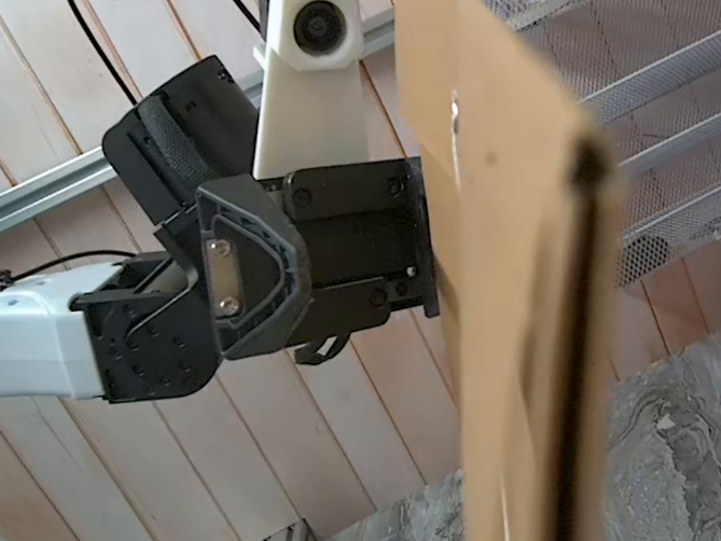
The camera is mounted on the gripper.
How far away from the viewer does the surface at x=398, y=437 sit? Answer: 863 millimetres.
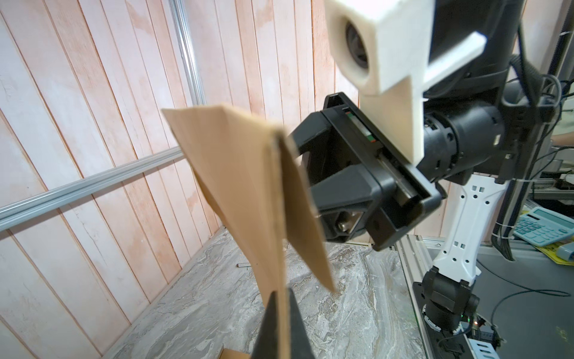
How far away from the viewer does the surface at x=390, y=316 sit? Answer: 492 millimetres.
